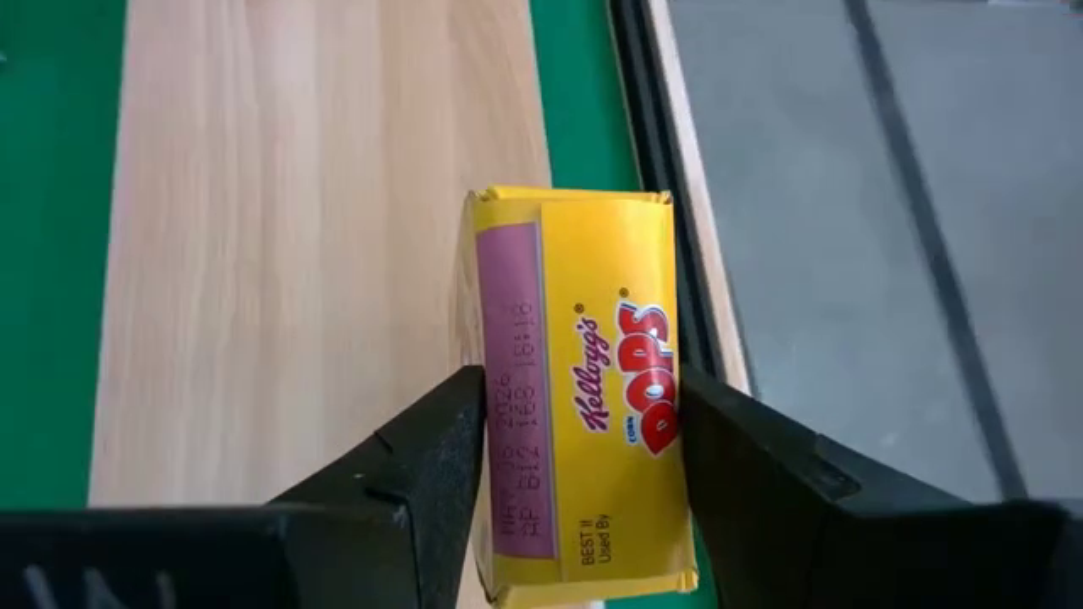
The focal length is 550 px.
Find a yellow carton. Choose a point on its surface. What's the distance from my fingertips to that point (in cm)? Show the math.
Where the fingertips would meet: at (592, 395), depth ≈ 10.9 cm
Yellow carton: at (584, 521), depth ≈ 9.2 cm
Ahead = object depth − fingertip depth = 9.2 − 10.9 = -1.7 cm
Right of the fingertips ≈ -0.3 cm
Down from the fingertips ≈ 1.8 cm
Total distance = √(ahead² + right² + down²) = √((-1.7)² + (-0.3)² + 1.8²) = 2.5 cm
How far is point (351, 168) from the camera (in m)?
0.260
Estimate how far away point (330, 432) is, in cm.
22.9
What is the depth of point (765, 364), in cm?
123.0
